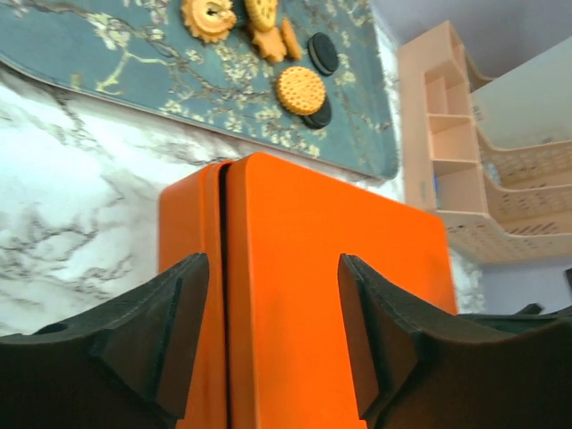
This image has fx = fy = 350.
Exercise: find the lateral displacement from the fingertips to the orange biscuit at (300, 88). (Unit: centimeters) Round it.
=> right 2 cm
Does the end effector need a leftward or rightward shift to align with the black round cookie at (323, 51)?
=> right
How far ahead, along the approach direction, is the black round cookie at (323, 51) from the gripper fingers (centimeters)? Round it.
=> 31 cm
